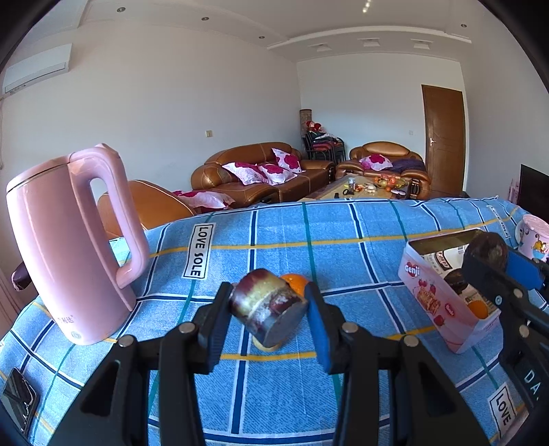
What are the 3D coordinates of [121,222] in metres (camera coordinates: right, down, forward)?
(-0.159, -0.013, 0.187)

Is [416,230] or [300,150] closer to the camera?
[416,230]

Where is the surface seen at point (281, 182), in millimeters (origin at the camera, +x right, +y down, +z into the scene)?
(152, -600, 2375)

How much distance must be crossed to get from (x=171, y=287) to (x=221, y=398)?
0.546 feet

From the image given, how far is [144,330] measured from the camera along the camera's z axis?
7.59 inches

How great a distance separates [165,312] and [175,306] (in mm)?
15

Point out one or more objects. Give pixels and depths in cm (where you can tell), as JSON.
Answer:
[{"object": "low table", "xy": [329, 193]}, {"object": "armchair", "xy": [386, 149], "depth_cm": 304.7}, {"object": "brown door", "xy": [444, 137]}, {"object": "white ceiling", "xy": [192, 20]}, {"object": "brown leather sofa", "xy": [260, 175], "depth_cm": 222.7}]

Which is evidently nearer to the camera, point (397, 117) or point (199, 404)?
point (199, 404)

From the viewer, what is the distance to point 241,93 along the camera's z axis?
2.62 metres

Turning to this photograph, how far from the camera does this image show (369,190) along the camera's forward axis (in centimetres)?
164.8

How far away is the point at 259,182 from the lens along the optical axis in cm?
213.6

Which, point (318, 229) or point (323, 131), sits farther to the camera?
point (323, 131)

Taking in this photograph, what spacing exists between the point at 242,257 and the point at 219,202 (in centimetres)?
110.1

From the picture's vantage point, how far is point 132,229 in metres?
0.19

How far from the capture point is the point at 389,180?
1.70 m

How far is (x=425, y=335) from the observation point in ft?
0.49

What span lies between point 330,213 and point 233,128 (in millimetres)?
2840

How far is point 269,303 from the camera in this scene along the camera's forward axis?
9.2 centimetres
